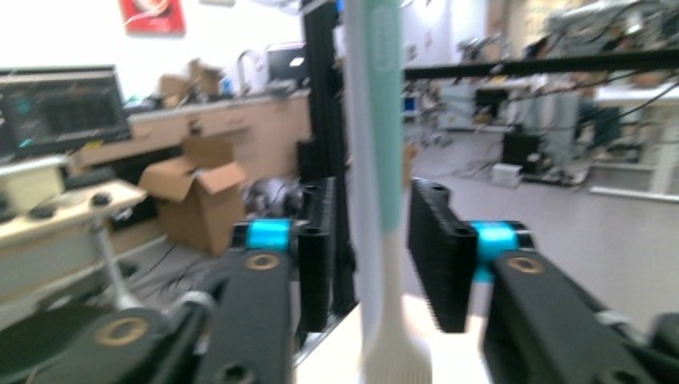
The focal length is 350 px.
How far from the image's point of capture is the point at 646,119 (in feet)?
9.921

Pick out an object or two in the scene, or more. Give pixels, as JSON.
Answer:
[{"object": "basting brush", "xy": [377, 160]}]

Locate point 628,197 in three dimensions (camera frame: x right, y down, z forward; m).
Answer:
(2.063, 0.040, 2.463)

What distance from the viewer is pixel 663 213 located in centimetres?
219.6

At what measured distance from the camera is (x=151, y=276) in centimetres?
189.9

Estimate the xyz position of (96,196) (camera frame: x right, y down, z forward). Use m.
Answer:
(-0.844, 0.014, 1.200)

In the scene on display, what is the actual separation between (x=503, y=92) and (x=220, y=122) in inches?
159.50

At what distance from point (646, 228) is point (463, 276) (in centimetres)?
265.1

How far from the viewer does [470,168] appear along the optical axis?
337.4cm

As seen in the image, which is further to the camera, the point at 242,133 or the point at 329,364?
the point at 242,133

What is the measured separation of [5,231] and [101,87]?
64.8cm

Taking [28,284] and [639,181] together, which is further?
[639,181]

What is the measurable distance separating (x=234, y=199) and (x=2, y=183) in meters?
1.114

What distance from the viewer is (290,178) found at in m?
3.200

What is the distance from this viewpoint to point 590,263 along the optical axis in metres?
1.742

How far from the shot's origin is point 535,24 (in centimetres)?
411.4

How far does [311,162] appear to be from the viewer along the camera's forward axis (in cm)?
302.9

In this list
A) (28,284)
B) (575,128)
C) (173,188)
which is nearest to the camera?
(28,284)
